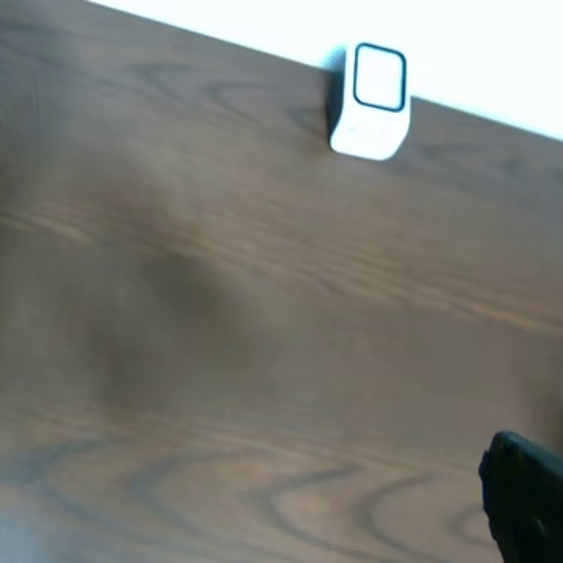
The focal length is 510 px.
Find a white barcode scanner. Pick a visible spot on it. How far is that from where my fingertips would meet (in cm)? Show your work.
Where the fingertips would meet: at (228, 462), depth ≈ 9.5 cm
White barcode scanner: at (366, 96), depth ≈ 61.1 cm
Ahead = object depth − fingertip depth = 61.1 − 9.5 = 51.6 cm
Right of the fingertips ≈ 16.1 cm
Down from the fingertips ≈ -25.9 cm
Straight-line distance = √(ahead² + right² + down²) = √(51.6² + 16.1² + (-25.9)²) = 59.9 cm
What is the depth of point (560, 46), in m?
0.65
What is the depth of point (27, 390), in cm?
43.6
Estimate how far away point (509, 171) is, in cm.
72.3
